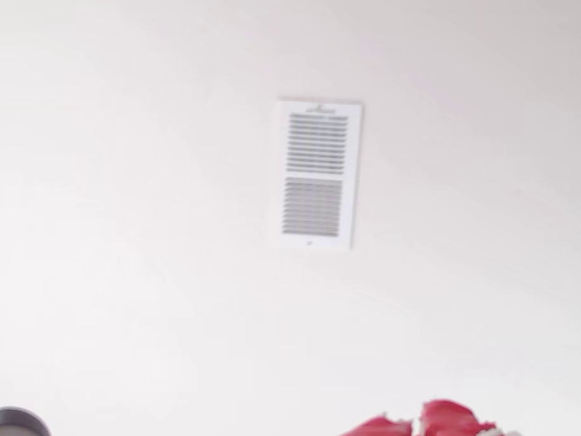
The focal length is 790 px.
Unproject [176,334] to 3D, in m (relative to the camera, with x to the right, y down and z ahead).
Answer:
(-0.156, 0.157, 1.049)

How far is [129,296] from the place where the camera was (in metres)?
1.047

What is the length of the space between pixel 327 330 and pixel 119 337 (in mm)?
292

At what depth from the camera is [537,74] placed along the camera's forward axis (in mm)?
899

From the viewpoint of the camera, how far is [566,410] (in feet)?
3.237

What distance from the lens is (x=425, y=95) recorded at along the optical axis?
0.928 m

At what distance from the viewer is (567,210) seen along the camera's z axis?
932mm

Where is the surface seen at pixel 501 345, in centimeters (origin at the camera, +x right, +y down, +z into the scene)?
(27.1, 16.4, 98.3)

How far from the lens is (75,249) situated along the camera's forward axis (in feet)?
3.424

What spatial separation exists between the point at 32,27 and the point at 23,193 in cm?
23.2

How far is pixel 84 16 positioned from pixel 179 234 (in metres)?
0.319

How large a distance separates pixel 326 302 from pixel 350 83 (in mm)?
281

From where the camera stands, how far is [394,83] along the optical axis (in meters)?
0.931

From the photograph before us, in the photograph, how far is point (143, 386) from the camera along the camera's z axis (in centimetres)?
107.5

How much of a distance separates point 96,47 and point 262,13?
0.222 metres

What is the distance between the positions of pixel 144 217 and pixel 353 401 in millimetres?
370

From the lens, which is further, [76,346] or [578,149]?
[76,346]

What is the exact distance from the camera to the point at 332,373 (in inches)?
40.44

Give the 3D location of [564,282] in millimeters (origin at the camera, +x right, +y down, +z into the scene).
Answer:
(346, 79, 952)
